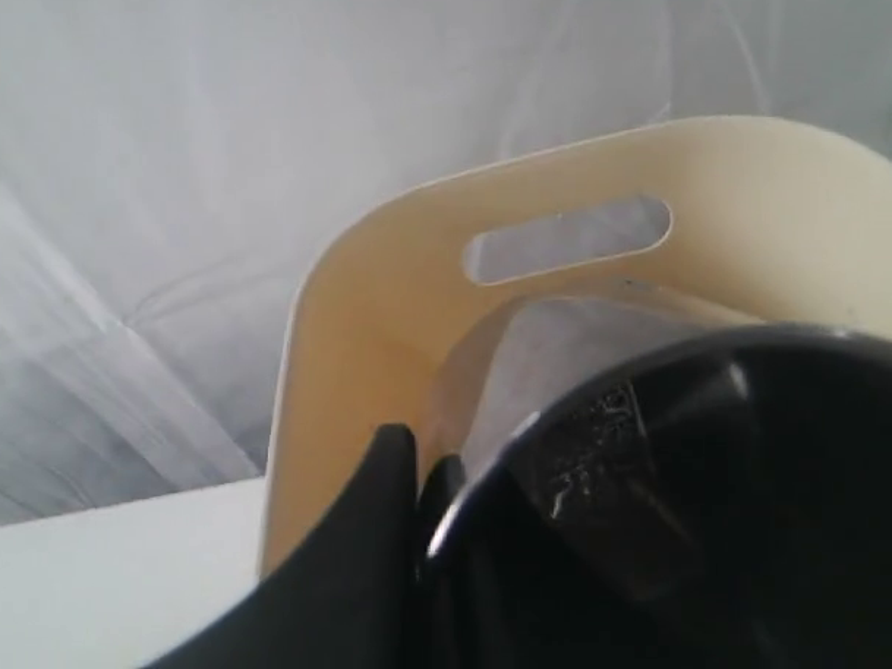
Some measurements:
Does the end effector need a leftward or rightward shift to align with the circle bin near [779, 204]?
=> Right, I think.
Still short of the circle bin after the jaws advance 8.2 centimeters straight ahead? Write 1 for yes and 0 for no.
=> 1
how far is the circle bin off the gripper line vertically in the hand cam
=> Offset is 1.4 centimeters up.
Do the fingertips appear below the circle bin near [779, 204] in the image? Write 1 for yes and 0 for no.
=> 1.
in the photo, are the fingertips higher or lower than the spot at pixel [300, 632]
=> The fingertips are higher in the photo.
